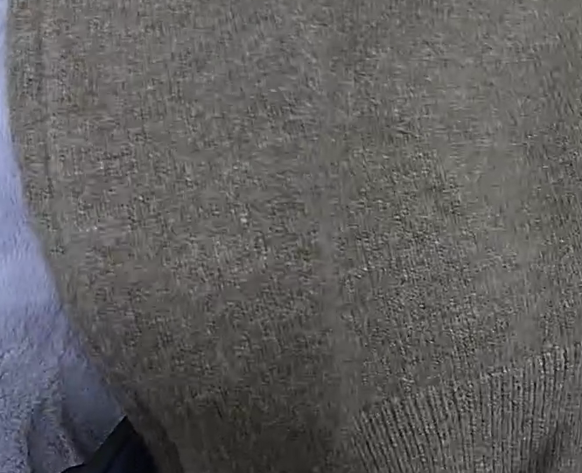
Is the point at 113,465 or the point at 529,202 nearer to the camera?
the point at 113,465

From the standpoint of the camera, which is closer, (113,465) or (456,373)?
(113,465)

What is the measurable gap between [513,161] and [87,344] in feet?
0.36

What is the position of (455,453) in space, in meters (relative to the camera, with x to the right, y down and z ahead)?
(0.039, 0.053, 0.120)

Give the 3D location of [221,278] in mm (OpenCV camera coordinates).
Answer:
(-15, 9, 112)

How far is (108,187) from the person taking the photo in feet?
0.36

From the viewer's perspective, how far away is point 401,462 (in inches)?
4.64

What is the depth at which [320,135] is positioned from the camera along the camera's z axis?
12.0 centimetres

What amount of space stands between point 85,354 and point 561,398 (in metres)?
0.12

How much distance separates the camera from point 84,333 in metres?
0.11

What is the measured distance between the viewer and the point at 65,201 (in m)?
0.11

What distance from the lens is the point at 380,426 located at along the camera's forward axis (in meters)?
0.12

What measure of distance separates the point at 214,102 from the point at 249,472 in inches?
3.22

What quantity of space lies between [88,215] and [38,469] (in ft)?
0.19

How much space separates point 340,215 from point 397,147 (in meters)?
0.02

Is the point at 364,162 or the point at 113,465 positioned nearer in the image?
the point at 113,465

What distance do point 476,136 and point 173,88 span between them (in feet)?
0.24

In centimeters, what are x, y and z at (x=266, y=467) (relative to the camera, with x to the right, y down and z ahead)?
(-0.7, 5.1, 11.3)

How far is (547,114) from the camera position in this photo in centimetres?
13.1

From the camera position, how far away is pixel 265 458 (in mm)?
113

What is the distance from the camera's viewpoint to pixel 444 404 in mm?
119
